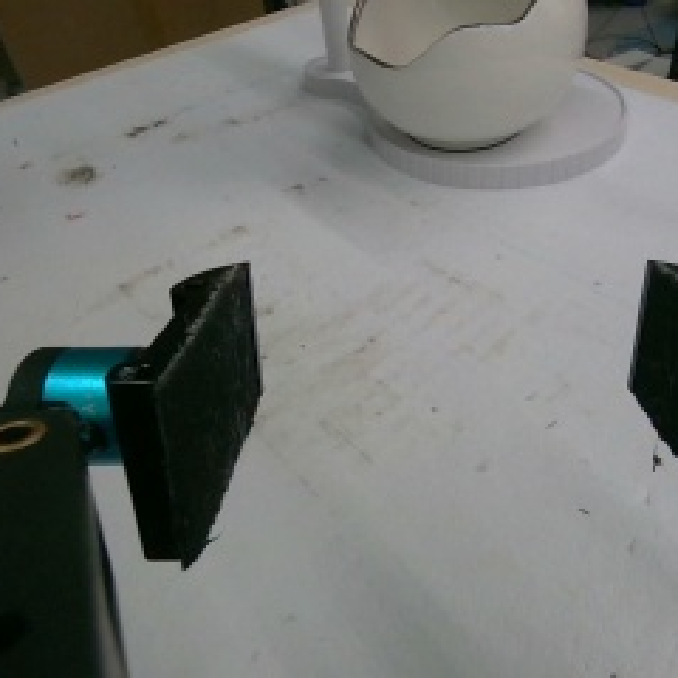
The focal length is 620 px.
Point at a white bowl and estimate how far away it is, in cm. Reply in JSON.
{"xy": [461, 63], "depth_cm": 30.1}
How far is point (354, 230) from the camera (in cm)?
33.5
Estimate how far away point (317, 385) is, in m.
0.253
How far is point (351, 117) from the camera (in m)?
0.439
